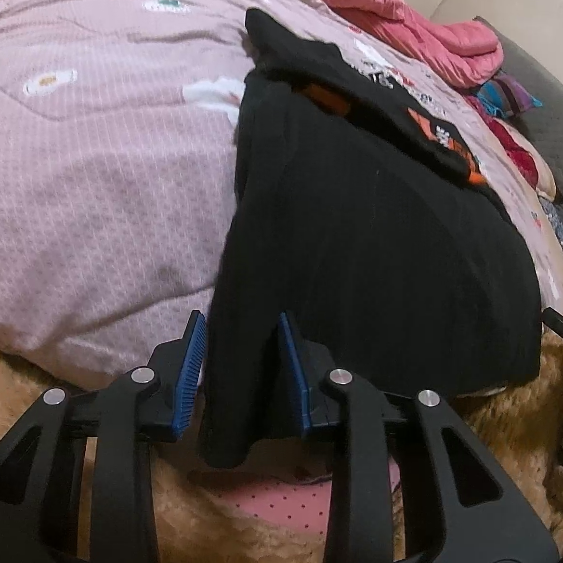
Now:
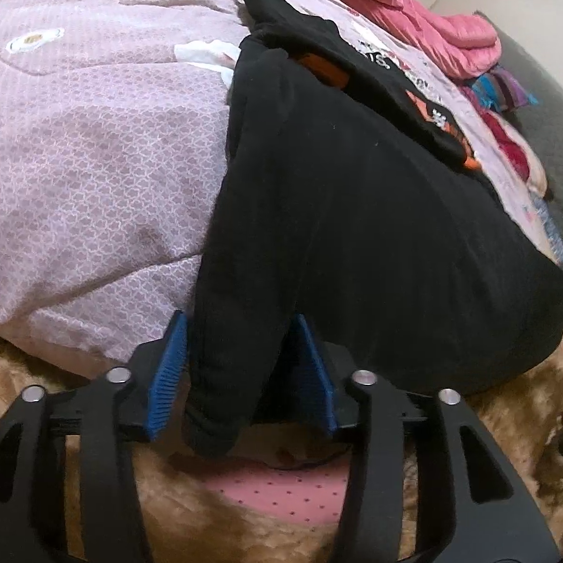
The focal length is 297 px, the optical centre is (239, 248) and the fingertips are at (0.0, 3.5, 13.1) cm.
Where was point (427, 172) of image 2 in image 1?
[427, 195]
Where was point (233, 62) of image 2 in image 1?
[239, 100]
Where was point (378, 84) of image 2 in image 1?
[380, 109]
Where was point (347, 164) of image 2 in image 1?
[349, 195]
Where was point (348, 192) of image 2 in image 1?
[349, 222]
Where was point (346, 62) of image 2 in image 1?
[348, 91]
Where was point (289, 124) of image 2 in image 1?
[293, 159]
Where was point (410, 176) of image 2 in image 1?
[411, 199]
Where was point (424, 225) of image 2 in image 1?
[425, 245]
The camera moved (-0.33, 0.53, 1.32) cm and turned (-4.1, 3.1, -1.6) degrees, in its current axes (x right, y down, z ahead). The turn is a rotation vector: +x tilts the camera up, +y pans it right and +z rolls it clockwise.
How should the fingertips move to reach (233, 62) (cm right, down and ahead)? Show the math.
Match in image 1: (239, 100)
Lens distortion: too large to triangulate
Depth by eye ~ 16.1 cm
Right of the camera ~ -0.4 cm
Down from the camera ~ -11.8 cm
From the fingertips = (right, down, depth) - fingertips = (-0.4, -11.8, 16.1) - (0.0, 3.5, 13.1) = (-0.4, -15.3, 3.0) cm
Between the fingers? no
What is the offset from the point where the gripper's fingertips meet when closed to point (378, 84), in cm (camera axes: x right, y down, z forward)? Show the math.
Match in image 1: (380, 109)
Lens distortion: too large to triangulate
Depth by eye ~ 21.5 cm
Right of the camera ~ 12.4 cm
Down from the camera ~ -14.8 cm
From the fingertips = (right, down, depth) - fingertips = (12.4, -14.8, 21.5) - (0.0, 3.5, 13.1) = (12.4, -18.3, 8.4) cm
Between the fingers? no
